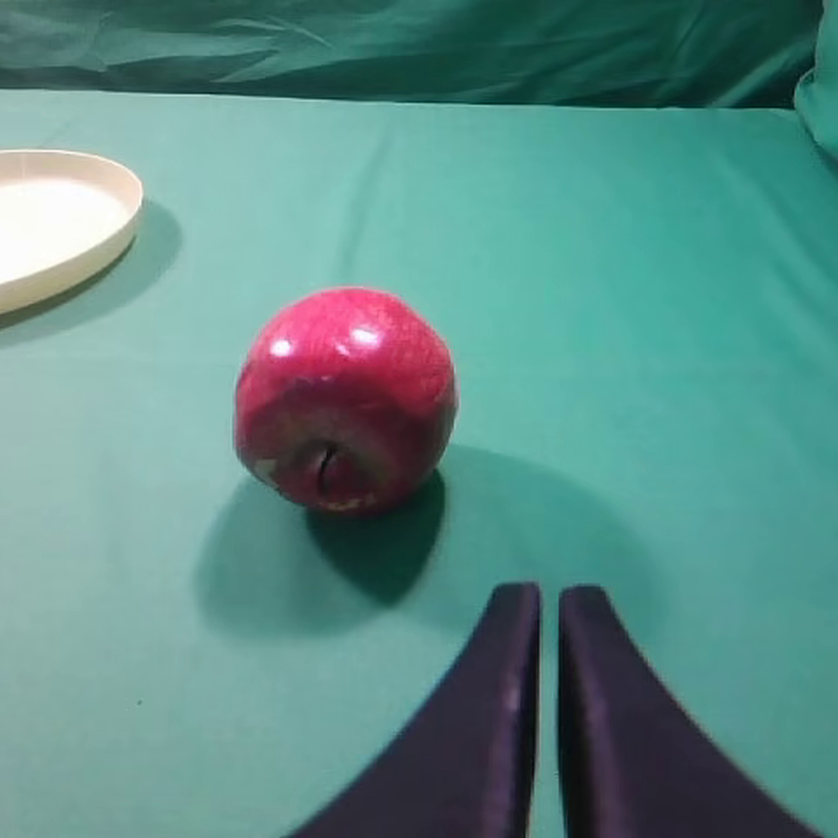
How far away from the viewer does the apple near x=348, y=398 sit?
27.4 centimeters
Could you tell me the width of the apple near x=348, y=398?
7.2 centimeters
